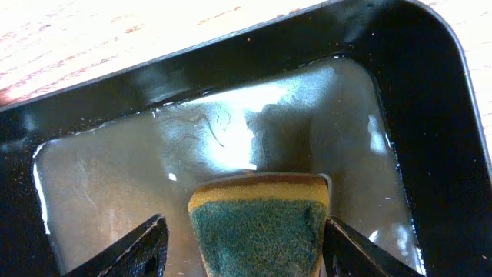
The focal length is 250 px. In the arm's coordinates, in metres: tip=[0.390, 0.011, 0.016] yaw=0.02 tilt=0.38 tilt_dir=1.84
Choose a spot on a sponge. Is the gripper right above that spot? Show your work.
Sponge: at (258, 214)
Going straight down, the gripper lands at: (243, 229)
Gap right in the picture ≈ 0.006 m
Gap up in the picture ≈ 0.009 m
Picture right, in the arm's axes = (cos(yaw), sin(yaw)) = (cos(0.02), sin(0.02)) = (1.000, 0.020)
Picture up, in the arm's axes = (-sin(yaw), cos(yaw)) = (-0.020, 1.000)
Move = gap right · picture right + gap up · picture up = 0.006 · (1.000, 0.020) + 0.009 · (-0.020, 1.000) = (0.006, 0.009) m
Goal = tip + move = (0.390, 0.011) + (0.006, 0.009) = (0.396, 0.020) m
Distance to move = √(0.006² + 0.009²) = 0.011 m
Lined up (within 0.02 m)? 0.011 < 0.02, so yes
